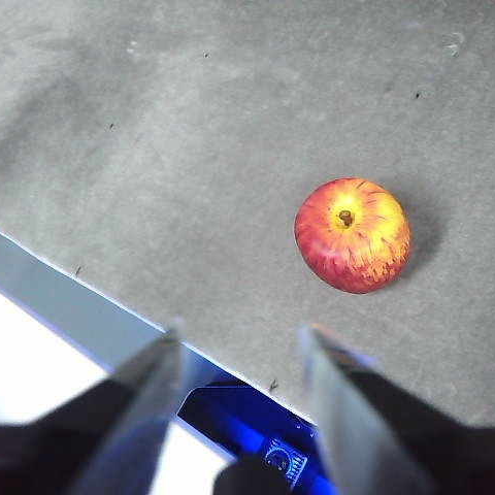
In reality, the apple near (x=352, y=231) is 0.074 m wide.
